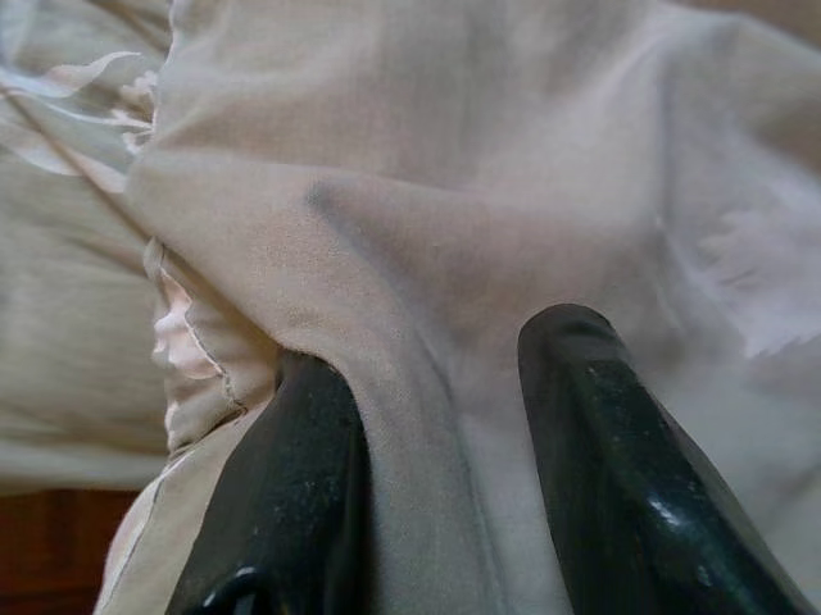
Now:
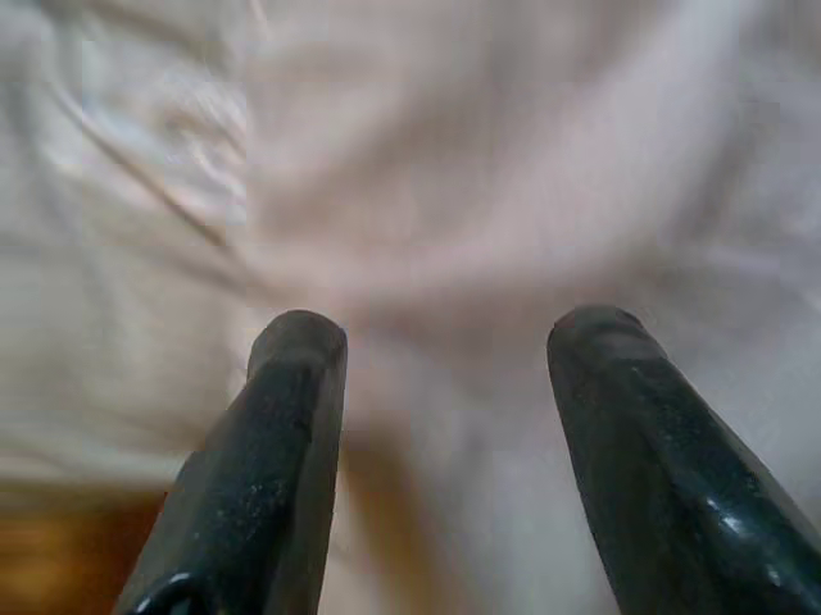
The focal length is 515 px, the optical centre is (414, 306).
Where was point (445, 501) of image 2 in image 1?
hidden
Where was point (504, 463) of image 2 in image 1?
hidden
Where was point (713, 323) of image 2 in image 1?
hidden
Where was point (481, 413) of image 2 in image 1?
hidden
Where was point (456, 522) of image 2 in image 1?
hidden
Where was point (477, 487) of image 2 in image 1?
hidden
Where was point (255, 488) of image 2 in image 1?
on the gripper
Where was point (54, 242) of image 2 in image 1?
out of view
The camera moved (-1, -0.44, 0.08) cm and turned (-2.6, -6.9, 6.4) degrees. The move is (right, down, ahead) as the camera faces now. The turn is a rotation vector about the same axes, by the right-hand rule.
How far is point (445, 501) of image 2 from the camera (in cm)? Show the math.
Match in image 1: hidden, so can't triangulate
Estimated depth ≈ 13.8 cm
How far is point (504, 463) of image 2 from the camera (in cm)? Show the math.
Match in image 1: hidden, so can't triangulate
Estimated depth ≈ 14.0 cm
